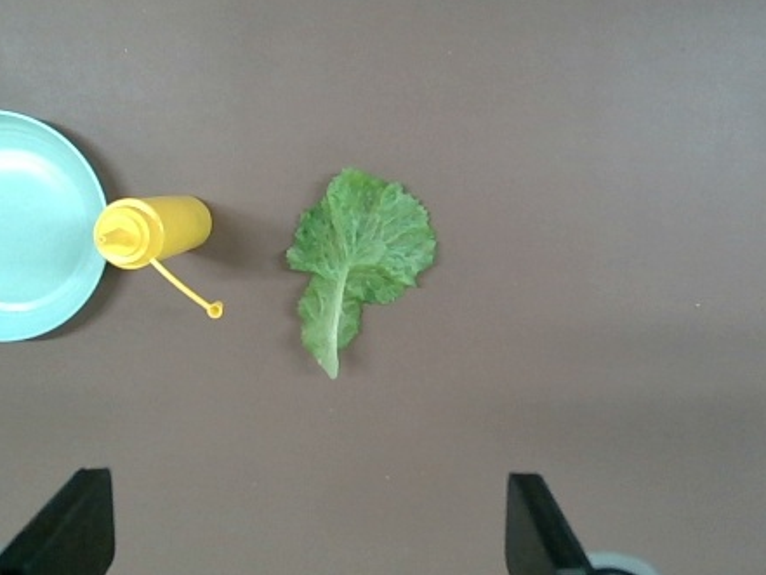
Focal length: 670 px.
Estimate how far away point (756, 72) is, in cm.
56.5
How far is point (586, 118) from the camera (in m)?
0.573
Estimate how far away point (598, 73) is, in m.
0.569
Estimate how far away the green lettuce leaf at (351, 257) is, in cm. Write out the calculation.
True span: about 14.0 cm
Edges: (301, 316), (408, 192)
Apparent span = sqrt((408 - 301)^2 + (316 - 192)^2) = 164 px
Distance = focal length * true span / apparent span = 670 * 14.0 / 164 = 57.2 cm
